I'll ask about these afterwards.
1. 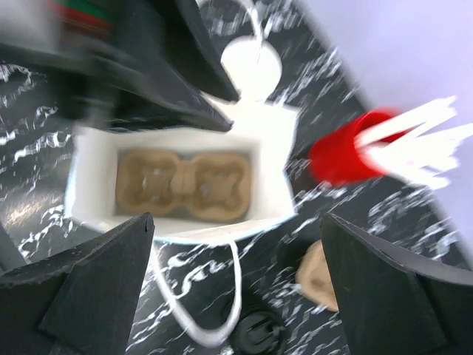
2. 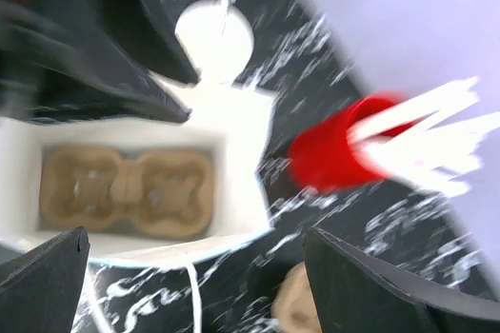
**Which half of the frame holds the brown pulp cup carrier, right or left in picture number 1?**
left

